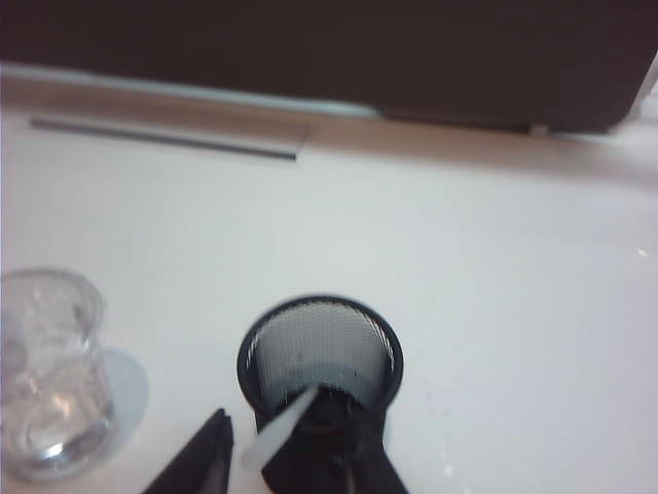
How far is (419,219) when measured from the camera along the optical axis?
51.7 cm

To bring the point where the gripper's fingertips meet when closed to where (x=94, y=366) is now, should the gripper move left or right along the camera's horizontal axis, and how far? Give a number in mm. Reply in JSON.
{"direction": "left", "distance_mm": 132}

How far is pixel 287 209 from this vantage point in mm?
522

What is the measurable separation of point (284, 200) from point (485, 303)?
0.25 m

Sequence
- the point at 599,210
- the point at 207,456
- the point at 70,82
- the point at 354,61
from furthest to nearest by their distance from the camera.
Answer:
the point at 70,82, the point at 354,61, the point at 599,210, the point at 207,456

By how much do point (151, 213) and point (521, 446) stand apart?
1.353 ft

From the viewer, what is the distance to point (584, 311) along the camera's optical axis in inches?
16.72

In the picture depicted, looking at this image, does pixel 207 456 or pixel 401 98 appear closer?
pixel 207 456

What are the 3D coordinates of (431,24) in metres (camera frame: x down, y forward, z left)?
(-0.274, 0.583, -0.120)

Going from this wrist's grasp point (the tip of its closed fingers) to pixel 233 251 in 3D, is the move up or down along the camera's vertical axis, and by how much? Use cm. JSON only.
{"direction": "up", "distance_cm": 3.1}

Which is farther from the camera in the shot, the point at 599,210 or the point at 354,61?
the point at 354,61

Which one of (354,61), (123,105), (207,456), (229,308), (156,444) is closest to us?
(207,456)

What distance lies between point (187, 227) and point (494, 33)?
435 millimetres

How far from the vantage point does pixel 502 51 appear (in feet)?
1.94

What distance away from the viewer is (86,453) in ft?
0.99

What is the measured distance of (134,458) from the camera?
1.020 feet

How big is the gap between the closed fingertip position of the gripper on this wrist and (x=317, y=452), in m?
0.19

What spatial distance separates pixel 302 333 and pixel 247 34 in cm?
48.6

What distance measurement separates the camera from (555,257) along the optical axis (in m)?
0.48

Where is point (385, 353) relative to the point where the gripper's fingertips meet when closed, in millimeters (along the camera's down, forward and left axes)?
(26, 176, -38)

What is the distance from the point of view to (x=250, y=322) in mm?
400

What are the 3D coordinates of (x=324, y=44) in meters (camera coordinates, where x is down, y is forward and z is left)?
(-0.267, 0.625, 0.014)

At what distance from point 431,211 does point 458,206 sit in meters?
0.03

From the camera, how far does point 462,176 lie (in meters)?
0.59

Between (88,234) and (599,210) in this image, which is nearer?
(88,234)

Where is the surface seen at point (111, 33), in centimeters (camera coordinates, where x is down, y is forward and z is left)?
(-30.0, 66.5, 31.6)

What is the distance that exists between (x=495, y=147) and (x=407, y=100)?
0.14 m
